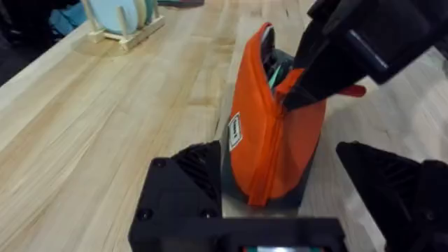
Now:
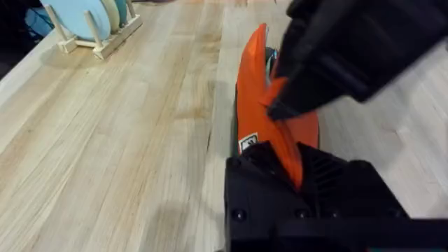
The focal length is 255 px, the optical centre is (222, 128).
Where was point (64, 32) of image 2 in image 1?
[95, 24]
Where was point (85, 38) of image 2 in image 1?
[113, 31]
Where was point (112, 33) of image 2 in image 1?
[138, 29]
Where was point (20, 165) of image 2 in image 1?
[48, 130]
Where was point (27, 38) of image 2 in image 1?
[50, 36]
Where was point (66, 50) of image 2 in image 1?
[94, 40]
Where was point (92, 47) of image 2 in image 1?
[118, 40]
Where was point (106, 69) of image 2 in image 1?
[129, 59]
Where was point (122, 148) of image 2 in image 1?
[139, 124]
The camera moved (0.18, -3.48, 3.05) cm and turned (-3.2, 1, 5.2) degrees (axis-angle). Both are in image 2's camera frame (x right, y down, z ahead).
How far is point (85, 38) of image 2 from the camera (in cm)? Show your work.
In image 1: (113, 31)
Lens distortion: small
With the camera's turn undone = (113, 31) rotated by (3.2, -1, -5.2) degrees = (96, 24)
Parallax in y = 24 - 38 = -14 px
Pixels from centre = 24 - 128 = -104 px
Depth = (focal length * move down - pixels from centre * move ahead) / parallax = (255 * (-3.48) - (-104) * 3.05) / (-14) = (-887.4 - (-317.2)) / (-14) = -570.2 / (-14) = 40.7 cm
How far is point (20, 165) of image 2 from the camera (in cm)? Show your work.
In image 1: (48, 130)
Lens distortion: small
With the camera's turn undone = (48, 130) rotated by (3.2, -1, -5.2) degrees = (42, 132)
Parallax in y = 132 - 165 = -33 px
Pixels from centre = 132 - 128 = 4 px
Depth = (focal length * move down - pixels from centre * move ahead) / parallax = (255 * (-3.48) - 4 * 3.05) / (-33) = (-887.4 - 12.2) / (-33) = -899.6 / (-33) = 27.3 cm
